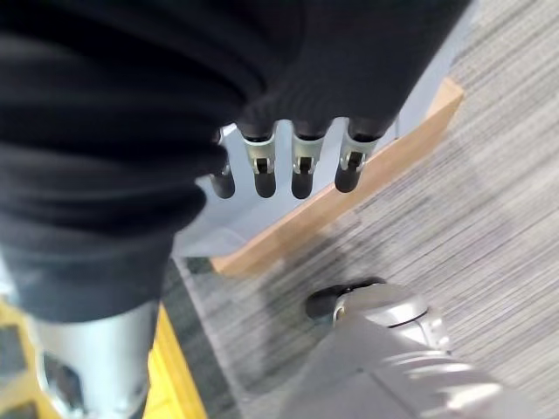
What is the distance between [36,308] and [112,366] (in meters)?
0.04

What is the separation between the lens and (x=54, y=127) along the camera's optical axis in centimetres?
4.9

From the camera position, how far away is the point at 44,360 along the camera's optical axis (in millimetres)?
97

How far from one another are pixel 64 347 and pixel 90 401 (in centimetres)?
2.8

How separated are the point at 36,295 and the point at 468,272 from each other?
2.116ft

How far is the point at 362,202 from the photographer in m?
0.61

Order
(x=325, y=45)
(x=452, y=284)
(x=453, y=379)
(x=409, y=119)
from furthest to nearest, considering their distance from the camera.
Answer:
(x=452, y=284), (x=409, y=119), (x=453, y=379), (x=325, y=45)

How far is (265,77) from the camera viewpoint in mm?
68

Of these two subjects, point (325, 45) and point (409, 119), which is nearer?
point (325, 45)

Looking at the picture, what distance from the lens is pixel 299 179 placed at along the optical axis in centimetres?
18.9

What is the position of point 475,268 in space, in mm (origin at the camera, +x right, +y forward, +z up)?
(402, 526, -86)

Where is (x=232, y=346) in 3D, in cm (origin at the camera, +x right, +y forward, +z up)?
(-7.3, 61.4, -27.6)

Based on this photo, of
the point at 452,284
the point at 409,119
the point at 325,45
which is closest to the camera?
the point at 325,45

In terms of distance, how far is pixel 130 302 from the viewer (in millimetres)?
88

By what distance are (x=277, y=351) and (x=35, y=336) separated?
1.822ft

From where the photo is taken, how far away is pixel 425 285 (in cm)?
54.1

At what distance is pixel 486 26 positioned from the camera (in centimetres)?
59.1

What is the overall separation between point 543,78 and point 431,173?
0.29 metres

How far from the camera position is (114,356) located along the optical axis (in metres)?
0.10

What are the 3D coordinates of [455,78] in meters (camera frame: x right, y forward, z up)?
(0.413, 0.596, 0.316)

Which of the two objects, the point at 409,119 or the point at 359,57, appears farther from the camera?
the point at 409,119

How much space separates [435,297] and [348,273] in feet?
0.54

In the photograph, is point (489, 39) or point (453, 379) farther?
point (489, 39)
